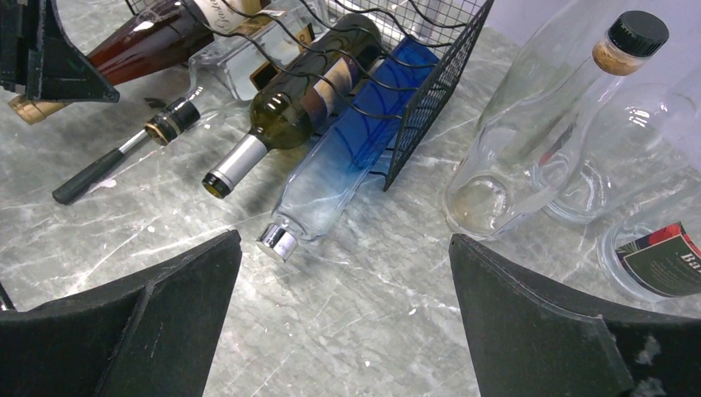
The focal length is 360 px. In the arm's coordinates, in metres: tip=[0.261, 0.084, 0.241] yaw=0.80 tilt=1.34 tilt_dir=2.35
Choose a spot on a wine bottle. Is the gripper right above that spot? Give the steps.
Wine bottle: pixel (293, 105)
Going straight down, the gripper lands at: (332, 322)
Offset right in the image ≈ -0.051 m
Offset up in the image ≈ 0.207 m
Image right, in the arm's axes = (cos(yaw), sin(yaw)) = (cos(0.80), sin(0.80)) = (0.697, 0.717)
Image up, in the arm's axes = (-sin(yaw), cos(yaw)) = (-0.717, 0.697)
Move = offset right * image right + offset up * image up = -0.051 * (0.697, 0.717) + 0.207 * (-0.717, 0.697) = (-0.184, 0.108) m
New position = tip + move = (0.261, 0.084) + (-0.184, 0.108) = (0.077, 0.192) m
Distance to move = sqrt((-0.184)^2 + 0.108^2) = 0.213 m
Lined up (within 0.02 m)? 0.213 >= 0.02, so no
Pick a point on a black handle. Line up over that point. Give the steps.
Black handle: pixel (76, 186)
Going straight down, the gripper lands at: (332, 322)
Offset right in the image ≈ -0.284 m
Offset up in the image ≈ 0.134 m
Image right, in the arm's axes = (cos(yaw), sin(yaw)) = (cos(0.80), sin(0.80)) = (0.697, 0.717)
Image up, in the arm's axes = (-sin(yaw), cos(yaw)) = (-0.717, 0.697)
Move = offset right * image right + offset up * image up = -0.284 * (0.697, 0.717) + 0.134 * (-0.717, 0.697) = (-0.294, -0.110) m
New position = tip + move = (0.261, 0.084) + (-0.294, -0.110) = (-0.033, -0.026) m
Distance to move = sqrt((-0.294)^2 + (-0.110)^2) = 0.314 m
Lined up to begin with (within 0.02 m)? 0.314 >= 0.02, so no
